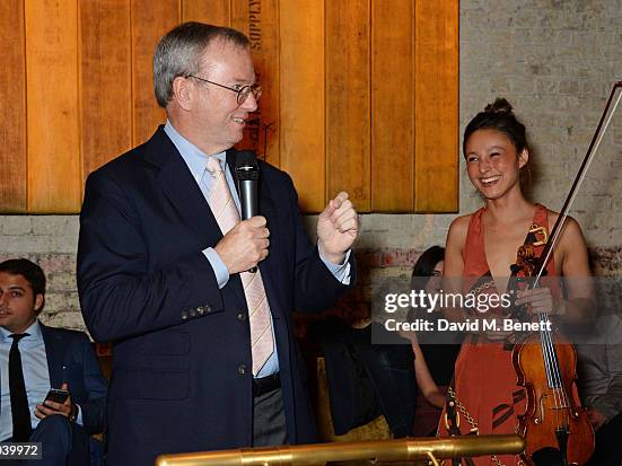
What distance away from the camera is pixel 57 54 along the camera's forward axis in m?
4.56

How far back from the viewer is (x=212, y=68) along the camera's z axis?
2.27 metres

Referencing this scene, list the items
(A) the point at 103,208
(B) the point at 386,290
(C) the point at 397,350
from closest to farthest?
(A) the point at 103,208 < (C) the point at 397,350 < (B) the point at 386,290

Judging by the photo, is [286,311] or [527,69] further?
[527,69]

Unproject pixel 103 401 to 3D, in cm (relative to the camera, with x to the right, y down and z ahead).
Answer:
(-88, 71, 403)

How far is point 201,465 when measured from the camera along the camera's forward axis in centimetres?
118

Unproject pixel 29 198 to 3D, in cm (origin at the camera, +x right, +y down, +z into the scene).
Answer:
(-135, -17, 455)

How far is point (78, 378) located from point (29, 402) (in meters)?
0.22

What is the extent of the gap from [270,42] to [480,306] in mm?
2258

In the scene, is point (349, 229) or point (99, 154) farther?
point (99, 154)

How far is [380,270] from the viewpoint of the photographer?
16.9 feet

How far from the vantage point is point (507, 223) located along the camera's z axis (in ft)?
10.9

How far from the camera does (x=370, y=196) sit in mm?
5075

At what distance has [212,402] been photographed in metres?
2.13

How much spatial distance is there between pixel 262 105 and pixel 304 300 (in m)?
2.72

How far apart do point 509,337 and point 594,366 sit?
1227 mm

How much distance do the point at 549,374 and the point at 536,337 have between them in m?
0.12

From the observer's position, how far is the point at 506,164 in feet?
10.8

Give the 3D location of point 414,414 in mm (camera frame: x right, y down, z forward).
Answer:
(463, 810, 4231)

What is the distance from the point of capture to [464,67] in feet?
17.2

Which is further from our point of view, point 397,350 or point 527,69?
point 527,69

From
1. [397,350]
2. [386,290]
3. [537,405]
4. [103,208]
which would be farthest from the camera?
[386,290]

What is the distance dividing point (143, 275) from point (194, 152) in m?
0.36
